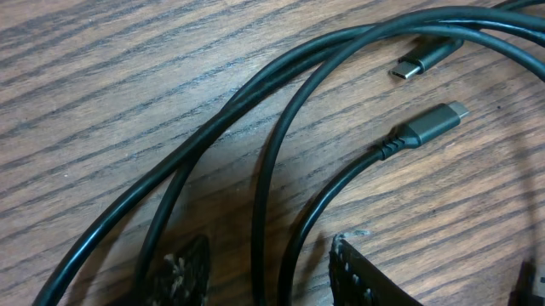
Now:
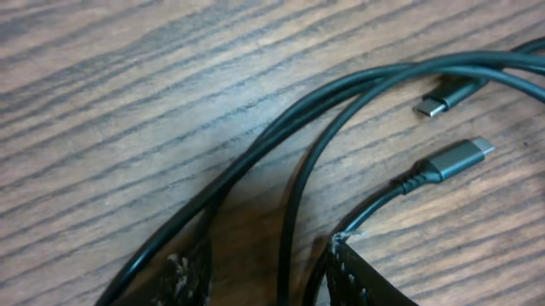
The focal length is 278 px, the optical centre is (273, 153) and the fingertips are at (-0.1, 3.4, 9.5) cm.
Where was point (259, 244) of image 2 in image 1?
[232, 213]
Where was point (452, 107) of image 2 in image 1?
[427, 70]
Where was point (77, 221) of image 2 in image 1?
[33, 195]
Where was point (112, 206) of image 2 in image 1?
[72, 178]
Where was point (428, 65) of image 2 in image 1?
[404, 23]
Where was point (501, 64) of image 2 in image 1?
[477, 22]
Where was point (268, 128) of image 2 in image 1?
[238, 93]
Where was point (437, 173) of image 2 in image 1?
[415, 138]
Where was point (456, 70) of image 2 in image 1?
[433, 29]
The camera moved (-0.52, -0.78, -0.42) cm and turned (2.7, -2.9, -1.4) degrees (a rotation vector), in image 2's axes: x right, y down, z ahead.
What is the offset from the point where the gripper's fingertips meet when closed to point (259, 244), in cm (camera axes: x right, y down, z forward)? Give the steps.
In image 1: (232, 213)
Lens distortion: small
With the camera's turn undone = (232, 213) rotated by (-2.7, 2.9, 1.4) degrees = (244, 226)
Parallax in y = 226 − 244 = -18 px
Pixels from centre = 226 − 153 = 73 px
Depth = (focal length × move down − pixels from centre × move ahead) ÷ parallax = (278 × (-0.78) − 73 × (-0.42)) ÷ (-18) = (-216.84 − (-30.66)) ÷ (-18) = -186.18 ÷ (-18) = 10.3 cm
Right of the camera = (x − centre x) × depth ÷ focal length = (259 − 273) × 10.3 ÷ 278 = -0.5 cm
Down from the camera = (y − centre y) × depth ÷ focal length = (244 − 153) × 10.3 ÷ 278 = 3.4 cm
Offset = (right, down, depth) − fingertips = (-0.5, 3.4, 10.3) − (-0.1, 3.4, 9.5) = (-0.4, 0.0, 0.8) cm
Would closing now pinch that exact spot? maybe
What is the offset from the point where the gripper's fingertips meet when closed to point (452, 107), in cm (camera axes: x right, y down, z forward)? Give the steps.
In image 1: (427, 70)
Lens distortion: small
With the camera's turn undone = (427, 70) rotated by (-2.7, 2.9, 1.4) degrees = (446, 86)
Parallax in y = 86 − 107 = -21 px
Pixels from centre = 86 − 153 = -67 px
Depth = (focal length × move down − pixels from centre × move ahead) ÷ parallax = (278 × (-0.78) − (-67) × (-0.42)) ÷ (-21) = (-216.84 − 28.14) ÷ (-21) = -244.98 ÷ (-21) = 11.7 cm
Right of the camera = (x − centre x) × depth ÷ focal length = (452 − 273) × 11.7 ÷ 278 = 7.5 cm
Down from the camera = (y − centre y) × depth ÷ focal length = (107 − 153) × 11.7 ÷ 278 = -1.9 cm
Offset = (right, down, depth) − fingertips = (7.5, -1.9, 11.7) − (-0.1, 3.4, 9.5) = (7.6, -5.3, 2.2) cm
Would closing now pinch that exact spot? no
